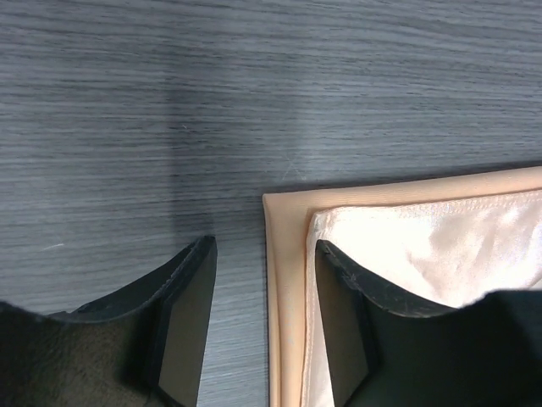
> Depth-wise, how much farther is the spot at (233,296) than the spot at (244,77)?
3.5 cm
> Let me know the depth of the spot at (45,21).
10.9 cm
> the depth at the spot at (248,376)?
18.9 cm
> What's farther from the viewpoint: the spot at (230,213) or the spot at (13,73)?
The spot at (230,213)
